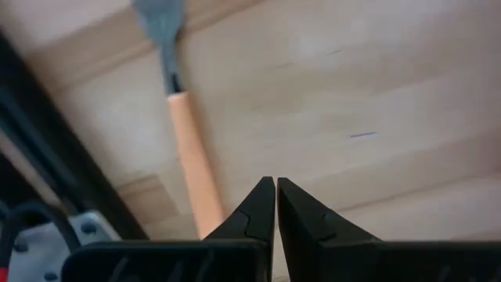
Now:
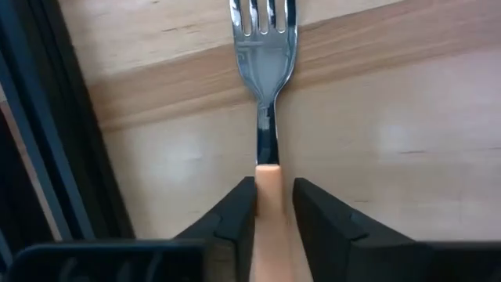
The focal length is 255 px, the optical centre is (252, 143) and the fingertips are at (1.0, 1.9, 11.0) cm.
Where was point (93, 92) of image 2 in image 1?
[34, 63]
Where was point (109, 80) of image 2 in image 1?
[44, 50]
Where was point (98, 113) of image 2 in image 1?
[44, 81]
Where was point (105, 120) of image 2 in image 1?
[51, 85]
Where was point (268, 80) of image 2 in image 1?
[166, 29]
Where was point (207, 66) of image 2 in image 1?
[120, 26]
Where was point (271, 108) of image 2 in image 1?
[172, 51]
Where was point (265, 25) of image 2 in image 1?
out of view
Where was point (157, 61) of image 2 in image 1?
[79, 26]
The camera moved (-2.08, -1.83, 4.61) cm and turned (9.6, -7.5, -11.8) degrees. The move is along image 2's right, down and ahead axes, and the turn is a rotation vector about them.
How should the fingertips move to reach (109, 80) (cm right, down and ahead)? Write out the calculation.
Match in image 1: (44, 50)
Lens distortion: small, but the shift is too small to rely on once the turn is undone
Estimated depth ~ 10.9 cm
Right of the camera = (x - centre x) * depth / focal length = (109 - 252) * 10.9 / 255 = -6.1 cm
Down from the camera = (y - centre y) * depth / focal length = (80 - 143) * 10.9 / 255 = -2.7 cm
Offset = (right, down, depth) - fingertips = (-6.1, -2.7, 10.9) - (1.0, 1.9, 11.0) = (-7.1, -4.6, -0.1) cm
Would closing now pinch that exact spot? no
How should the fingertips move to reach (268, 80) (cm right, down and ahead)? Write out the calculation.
Match in image 1: (166, 29)
Lens distortion: small
Without the rotation = (166, 29) rotated by (-9.6, 7.5, 11.8) degrees = (224, 69)
Parallax in x = 224 - 268 = -44 px
Pixels from centre = 224 - 252 = -28 px
Depth = (focal length * move right - pixels from centre * move ahead) / parallax = (255 * (-2.08) - (-28) * 4.61) / (-44) = (-530.4 - (-129.08)) / (-44) = -401.32 / (-44) = 9.1 cm
Right of the camera = (x - centre x) * depth / focal length = (268 - 252) * 9.1 / 255 = 0.6 cm
Down from the camera = (y - centre y) * depth / focal length = (80 - 143) * 9.1 / 255 = -2.2 cm
Offset = (right, down, depth) - fingertips = (0.6, -2.2, 9.1) - (1.0, 1.9, 11.0) = (-0.4, -4.1, -1.9) cm
Would closing now pinch that exact spot? no
